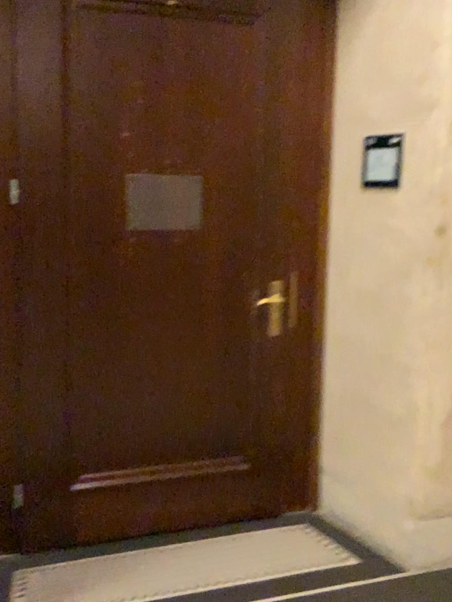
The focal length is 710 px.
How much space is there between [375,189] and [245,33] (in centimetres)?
82

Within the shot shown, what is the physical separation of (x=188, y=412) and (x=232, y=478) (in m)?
0.39

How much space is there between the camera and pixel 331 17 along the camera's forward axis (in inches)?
118

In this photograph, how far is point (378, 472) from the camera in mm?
2942

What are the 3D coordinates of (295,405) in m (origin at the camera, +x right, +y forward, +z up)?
(0.31, 3.25, -0.48)

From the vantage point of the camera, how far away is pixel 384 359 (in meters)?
2.88

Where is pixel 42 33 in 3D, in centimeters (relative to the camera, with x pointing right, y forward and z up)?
(-67, 260, 98)

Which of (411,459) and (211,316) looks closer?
(411,459)

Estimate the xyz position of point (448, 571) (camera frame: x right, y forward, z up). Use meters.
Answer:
(0.88, 2.83, -1.07)

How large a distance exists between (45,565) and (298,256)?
1.64m

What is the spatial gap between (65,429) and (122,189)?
0.98 meters

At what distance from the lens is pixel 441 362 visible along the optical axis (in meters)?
2.75

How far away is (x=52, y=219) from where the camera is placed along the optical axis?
2718mm

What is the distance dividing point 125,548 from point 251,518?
1.95 ft

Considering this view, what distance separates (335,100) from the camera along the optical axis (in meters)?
3.02

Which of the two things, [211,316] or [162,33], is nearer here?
[162,33]

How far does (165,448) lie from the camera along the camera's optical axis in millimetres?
3029

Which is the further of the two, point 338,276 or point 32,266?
point 338,276

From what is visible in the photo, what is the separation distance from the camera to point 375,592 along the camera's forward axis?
8.78ft

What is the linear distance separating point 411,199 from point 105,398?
1.44 meters

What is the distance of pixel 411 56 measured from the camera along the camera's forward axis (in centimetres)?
266
